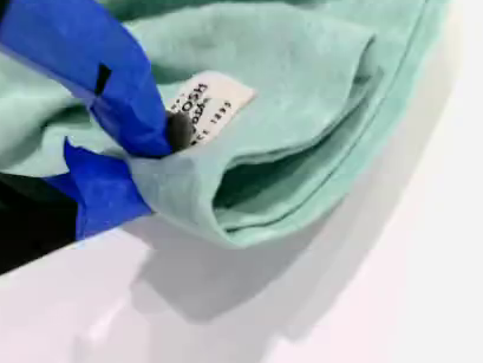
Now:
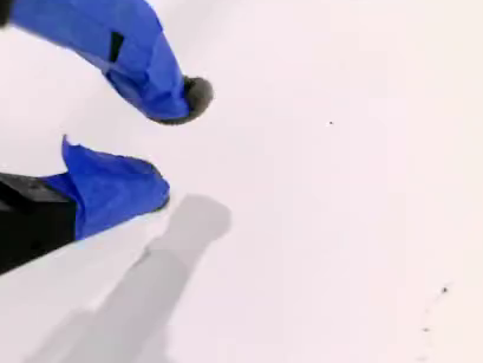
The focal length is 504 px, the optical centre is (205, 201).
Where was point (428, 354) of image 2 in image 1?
out of view
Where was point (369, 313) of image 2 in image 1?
out of view
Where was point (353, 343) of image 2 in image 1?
out of view
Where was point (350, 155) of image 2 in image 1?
out of view
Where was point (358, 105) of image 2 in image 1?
[95, 297]
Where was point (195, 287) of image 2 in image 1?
out of view
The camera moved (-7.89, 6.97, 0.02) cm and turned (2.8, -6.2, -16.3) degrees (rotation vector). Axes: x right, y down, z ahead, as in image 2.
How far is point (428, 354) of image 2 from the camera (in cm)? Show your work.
Same point in image 1: out of view, so can't triangulate
Estimated depth ≈ 11.9 cm
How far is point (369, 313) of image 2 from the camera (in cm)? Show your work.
Same point in image 1: out of view, so can't triangulate
Estimated depth ≈ 12.8 cm
